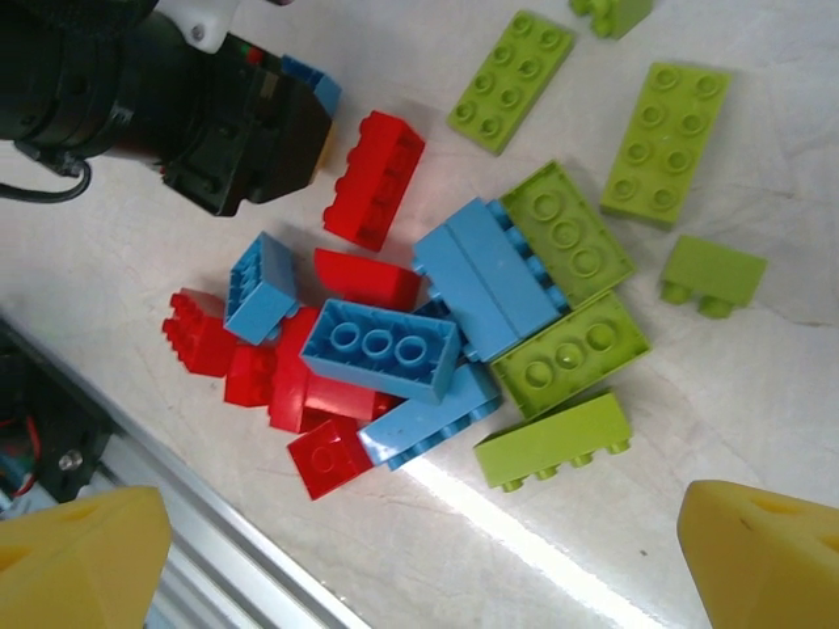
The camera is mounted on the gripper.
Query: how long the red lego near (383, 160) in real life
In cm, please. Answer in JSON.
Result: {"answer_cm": 6.3}
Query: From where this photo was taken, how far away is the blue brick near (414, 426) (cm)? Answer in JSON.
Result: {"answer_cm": 23.4}
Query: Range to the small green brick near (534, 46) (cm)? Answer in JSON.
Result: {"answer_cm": 24.6}
